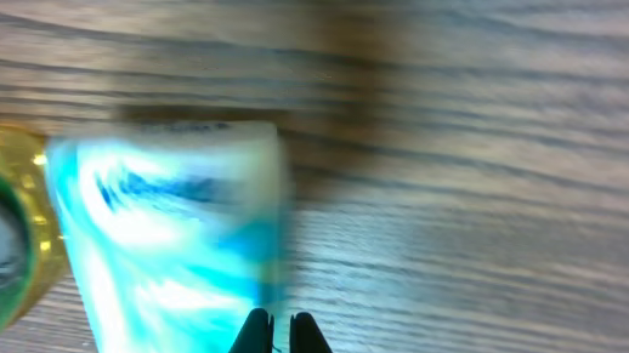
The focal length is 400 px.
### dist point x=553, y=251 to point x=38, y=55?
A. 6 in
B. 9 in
A.

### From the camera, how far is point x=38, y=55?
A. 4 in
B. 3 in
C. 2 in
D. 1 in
A.

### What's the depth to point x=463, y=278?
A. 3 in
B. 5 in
B.

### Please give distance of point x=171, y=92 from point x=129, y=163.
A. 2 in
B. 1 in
B.

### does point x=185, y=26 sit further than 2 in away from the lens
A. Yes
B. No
A.

